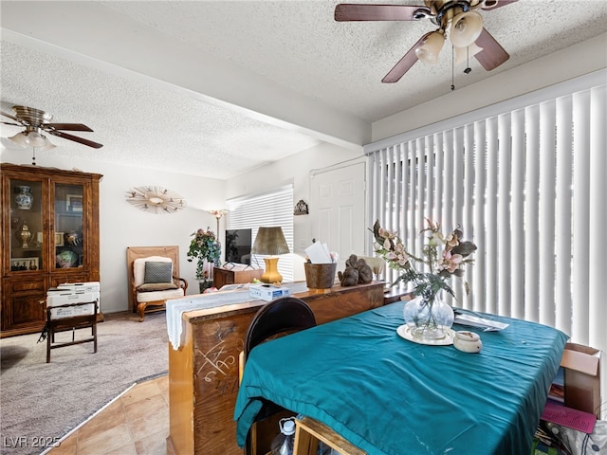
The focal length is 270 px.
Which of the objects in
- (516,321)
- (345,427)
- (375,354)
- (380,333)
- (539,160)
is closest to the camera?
(345,427)

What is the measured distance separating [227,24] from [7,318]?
176 inches

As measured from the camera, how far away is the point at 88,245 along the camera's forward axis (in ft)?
13.4

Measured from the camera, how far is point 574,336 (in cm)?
179

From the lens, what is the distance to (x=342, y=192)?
133 inches

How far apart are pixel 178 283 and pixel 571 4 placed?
18.6 feet

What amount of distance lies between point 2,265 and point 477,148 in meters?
5.56

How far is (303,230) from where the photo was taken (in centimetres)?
393

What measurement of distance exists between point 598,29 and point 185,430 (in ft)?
11.0

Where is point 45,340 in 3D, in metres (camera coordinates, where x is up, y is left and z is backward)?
(-1.40, 3.20, -3.36)

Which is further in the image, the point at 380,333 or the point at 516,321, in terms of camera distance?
the point at 516,321

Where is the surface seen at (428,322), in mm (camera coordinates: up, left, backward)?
(-442, -578, -1256)

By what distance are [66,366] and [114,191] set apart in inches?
120

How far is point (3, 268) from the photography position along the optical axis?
3.48 meters

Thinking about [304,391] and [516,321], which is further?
[516,321]

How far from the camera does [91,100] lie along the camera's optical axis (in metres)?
2.54

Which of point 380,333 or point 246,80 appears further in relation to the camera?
point 246,80

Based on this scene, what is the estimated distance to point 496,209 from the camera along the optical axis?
2148 mm

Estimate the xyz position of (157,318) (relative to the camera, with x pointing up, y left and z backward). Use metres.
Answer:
(-1.43, 2.30, -4.29)

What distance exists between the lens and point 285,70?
217 cm

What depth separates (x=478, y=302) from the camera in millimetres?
2229

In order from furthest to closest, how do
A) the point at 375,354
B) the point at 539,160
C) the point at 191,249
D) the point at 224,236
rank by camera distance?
the point at 224,236
the point at 191,249
the point at 539,160
the point at 375,354

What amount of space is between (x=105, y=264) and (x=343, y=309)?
4.68 metres
